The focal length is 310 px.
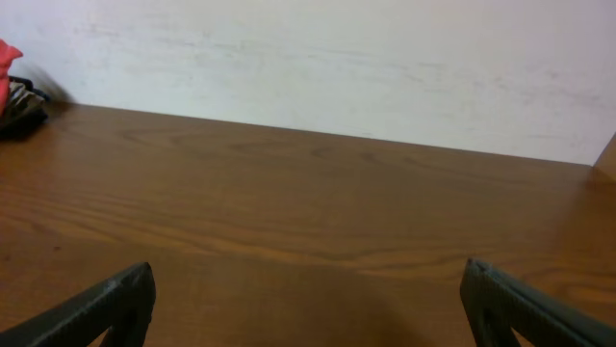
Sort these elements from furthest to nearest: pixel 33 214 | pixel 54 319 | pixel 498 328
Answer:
pixel 33 214 > pixel 498 328 > pixel 54 319

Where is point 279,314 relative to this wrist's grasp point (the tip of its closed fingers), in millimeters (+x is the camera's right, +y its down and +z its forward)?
(-22, 88, 175)

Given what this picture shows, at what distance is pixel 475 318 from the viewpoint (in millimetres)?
88

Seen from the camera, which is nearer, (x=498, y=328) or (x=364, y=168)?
(x=498, y=328)

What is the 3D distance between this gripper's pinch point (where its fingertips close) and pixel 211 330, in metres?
0.20

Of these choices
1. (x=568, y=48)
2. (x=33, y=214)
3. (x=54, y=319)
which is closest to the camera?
(x=54, y=319)

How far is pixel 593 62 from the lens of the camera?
0.49 m

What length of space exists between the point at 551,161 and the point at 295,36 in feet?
1.73

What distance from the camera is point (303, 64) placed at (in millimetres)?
534

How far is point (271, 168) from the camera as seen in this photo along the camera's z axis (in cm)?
47.5

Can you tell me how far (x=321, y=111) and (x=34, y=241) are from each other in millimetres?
439

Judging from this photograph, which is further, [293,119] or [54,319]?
[293,119]

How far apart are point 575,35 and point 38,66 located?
92.3 centimetres

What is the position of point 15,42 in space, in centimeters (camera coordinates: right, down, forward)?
(-52.6, -23.5, 56.4)

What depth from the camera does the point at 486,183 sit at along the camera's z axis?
1.627 ft

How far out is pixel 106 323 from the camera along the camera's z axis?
73mm

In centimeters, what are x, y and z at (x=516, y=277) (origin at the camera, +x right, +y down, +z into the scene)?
(22.7, 11.3, 33.2)

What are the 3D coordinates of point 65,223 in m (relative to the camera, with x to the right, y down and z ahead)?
(-0.259, 0.055, 0.334)

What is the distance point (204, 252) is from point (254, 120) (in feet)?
1.07

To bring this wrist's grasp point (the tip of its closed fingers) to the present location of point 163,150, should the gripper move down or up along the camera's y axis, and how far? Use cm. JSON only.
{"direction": "up", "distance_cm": 6.8}

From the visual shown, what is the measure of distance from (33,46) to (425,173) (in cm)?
73.1

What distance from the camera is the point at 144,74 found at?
1.871 feet

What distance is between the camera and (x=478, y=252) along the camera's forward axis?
1.183 feet

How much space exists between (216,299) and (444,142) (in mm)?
485

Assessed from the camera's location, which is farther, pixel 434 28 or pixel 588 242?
pixel 434 28

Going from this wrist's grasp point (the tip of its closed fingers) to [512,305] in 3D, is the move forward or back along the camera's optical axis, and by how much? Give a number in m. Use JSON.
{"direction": "back", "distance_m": 0.022}

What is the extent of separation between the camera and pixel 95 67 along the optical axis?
57.2cm
